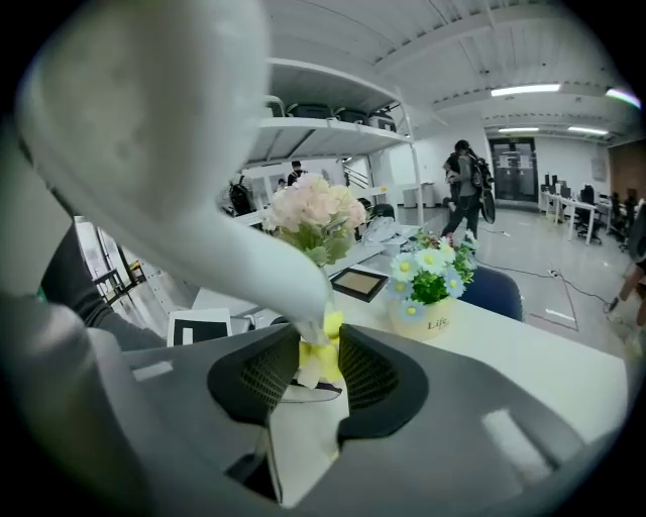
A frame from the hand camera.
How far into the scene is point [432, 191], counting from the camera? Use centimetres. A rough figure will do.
About 357 centimetres.

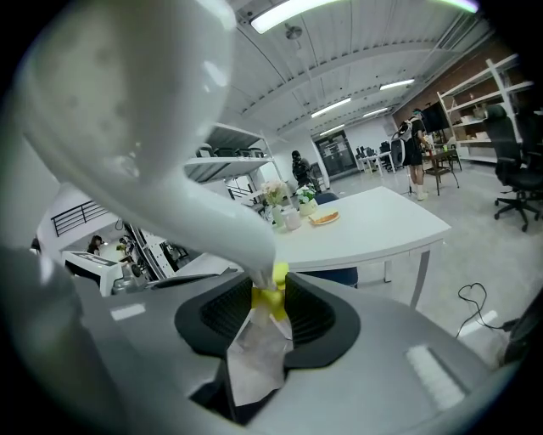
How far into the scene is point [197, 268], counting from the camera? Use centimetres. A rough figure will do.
About 94 centimetres.

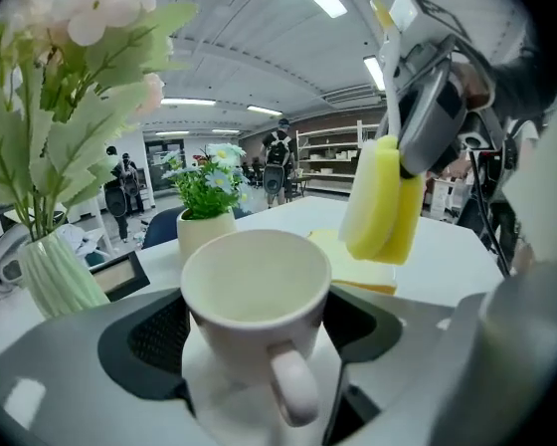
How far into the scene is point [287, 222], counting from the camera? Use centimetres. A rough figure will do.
About 38 centimetres.

